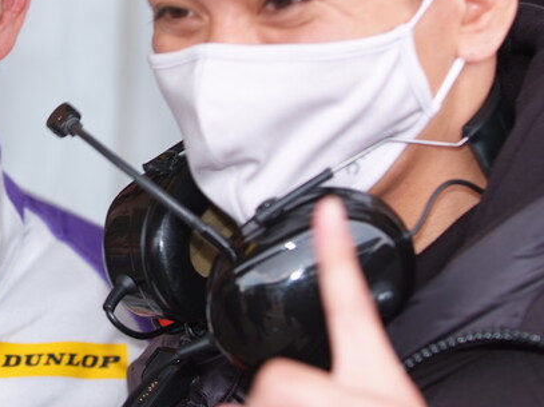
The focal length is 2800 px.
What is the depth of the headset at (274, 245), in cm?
131.7
